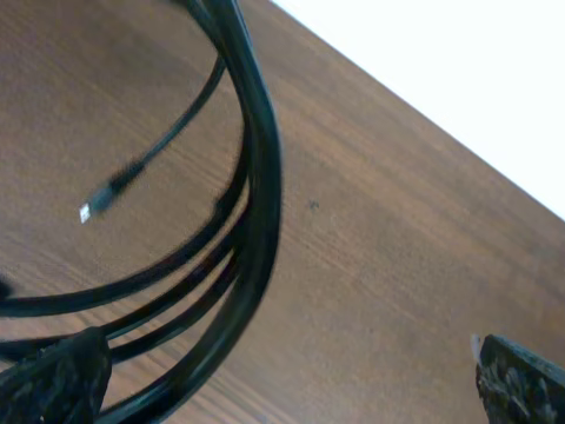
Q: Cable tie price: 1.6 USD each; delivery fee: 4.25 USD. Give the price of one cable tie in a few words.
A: 1.6 USD
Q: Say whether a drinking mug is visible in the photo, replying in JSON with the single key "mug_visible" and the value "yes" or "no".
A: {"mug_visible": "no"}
Q: Check: the point at [369, 358] nearer than 510 millimetres to camera? Return JSON.
A: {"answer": true}
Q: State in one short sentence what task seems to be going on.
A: The gripper seems to be handling a coiled cable.
Q: How far from the camera would you say the point at [424, 293] is? I need it in millimeters. Return JSON.
A: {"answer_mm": 416}
Q: For this image, is the camera closer to the small plug @ [101, 204] or not, when compared with the point at [543, 364]? Return JSON.
A: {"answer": false}
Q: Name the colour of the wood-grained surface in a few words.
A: Brown
